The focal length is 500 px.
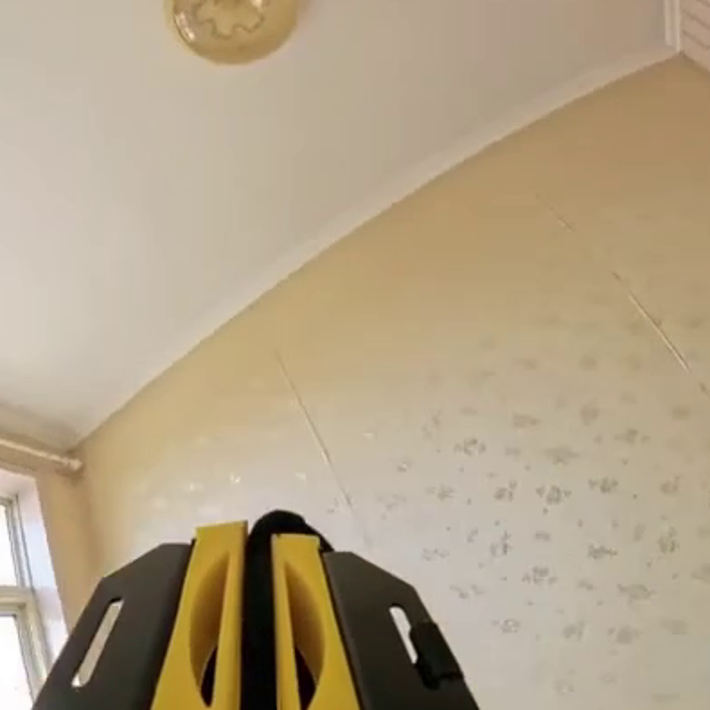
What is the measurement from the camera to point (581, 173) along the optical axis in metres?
2.006

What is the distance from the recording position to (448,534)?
1609 mm

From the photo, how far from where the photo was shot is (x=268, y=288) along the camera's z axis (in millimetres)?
2446

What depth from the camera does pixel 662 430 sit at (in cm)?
151.0

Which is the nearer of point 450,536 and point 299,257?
point 450,536

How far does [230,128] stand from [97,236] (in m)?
0.675

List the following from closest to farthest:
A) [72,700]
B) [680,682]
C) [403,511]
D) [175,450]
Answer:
[72,700] → [680,682] → [403,511] → [175,450]

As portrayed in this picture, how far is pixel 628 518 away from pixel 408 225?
1417mm

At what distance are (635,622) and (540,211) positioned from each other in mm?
1498

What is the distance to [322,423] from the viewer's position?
1.985 metres

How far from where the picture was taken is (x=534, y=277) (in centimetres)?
190.2

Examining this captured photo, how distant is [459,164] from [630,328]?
3.342ft

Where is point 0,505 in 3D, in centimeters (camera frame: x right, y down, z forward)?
(-200.4, 73.8, 230.2)

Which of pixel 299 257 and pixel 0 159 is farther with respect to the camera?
pixel 299 257

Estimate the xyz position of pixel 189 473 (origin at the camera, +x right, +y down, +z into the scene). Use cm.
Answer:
(-76.5, 53.0, 221.6)

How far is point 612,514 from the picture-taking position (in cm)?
145.5

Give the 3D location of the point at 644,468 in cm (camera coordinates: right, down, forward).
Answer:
(92.7, 28.3, 148.2)

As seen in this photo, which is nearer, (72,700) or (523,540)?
(72,700)

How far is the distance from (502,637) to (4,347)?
2.426 meters

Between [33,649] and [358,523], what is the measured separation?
172.9 cm

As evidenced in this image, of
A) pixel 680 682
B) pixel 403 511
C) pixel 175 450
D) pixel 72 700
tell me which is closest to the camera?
pixel 72 700

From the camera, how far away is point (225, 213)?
208.1 centimetres

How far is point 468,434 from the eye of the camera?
1744 mm
